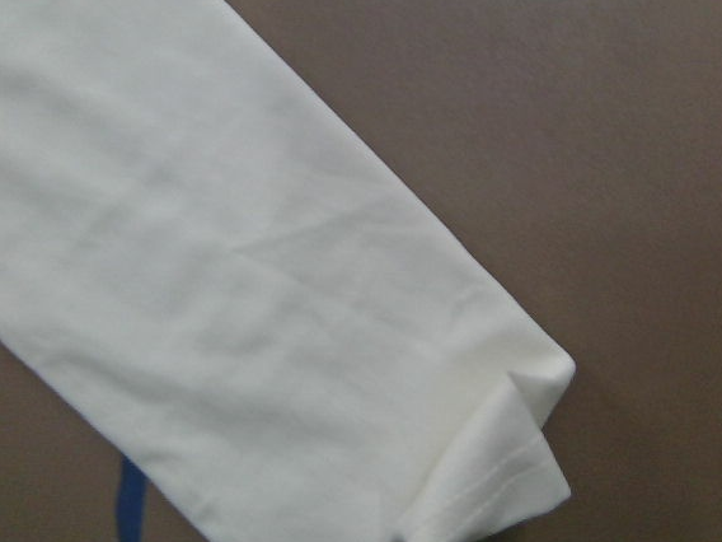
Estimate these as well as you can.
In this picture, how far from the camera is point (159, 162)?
Somewhere near 19.9 centimeters.
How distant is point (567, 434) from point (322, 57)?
That's roughly 14.3 centimeters.
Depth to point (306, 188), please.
Around 19.3 centimeters.
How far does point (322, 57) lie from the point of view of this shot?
That's 19.3 centimeters.
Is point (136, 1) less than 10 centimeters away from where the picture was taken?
No
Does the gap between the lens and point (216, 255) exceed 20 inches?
No
